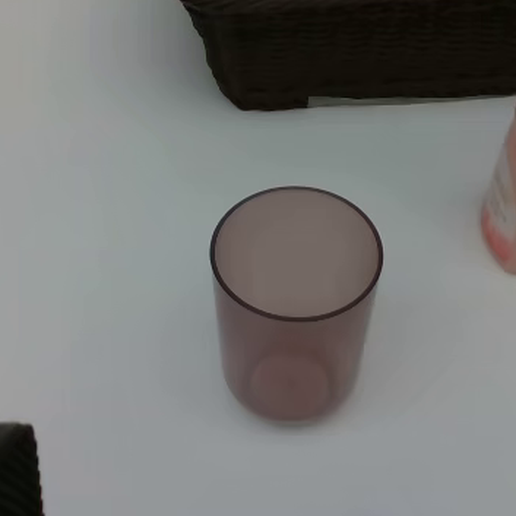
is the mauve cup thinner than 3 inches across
yes
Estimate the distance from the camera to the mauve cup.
15.7 inches
